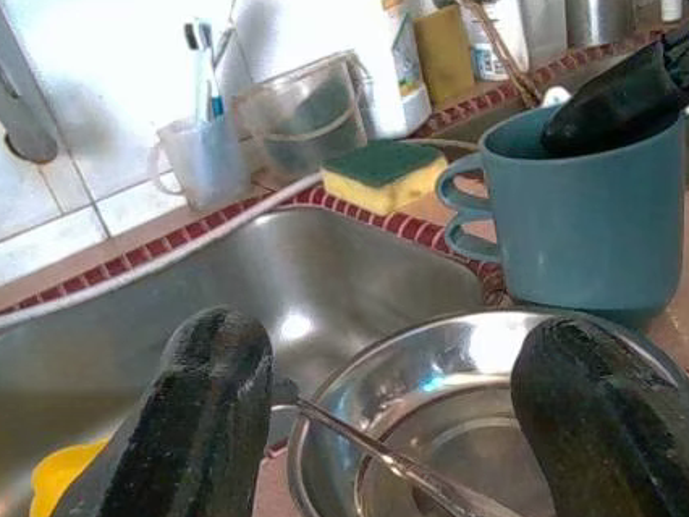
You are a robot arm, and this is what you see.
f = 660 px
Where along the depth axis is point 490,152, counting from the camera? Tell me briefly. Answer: That's 11.3 inches.
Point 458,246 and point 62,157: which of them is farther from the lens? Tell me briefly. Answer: Point 62,157, it's more distant.
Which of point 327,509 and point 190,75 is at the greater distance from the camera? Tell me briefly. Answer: Point 190,75, by depth.
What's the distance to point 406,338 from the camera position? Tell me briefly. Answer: The camera is 11.3 inches from point 406,338.
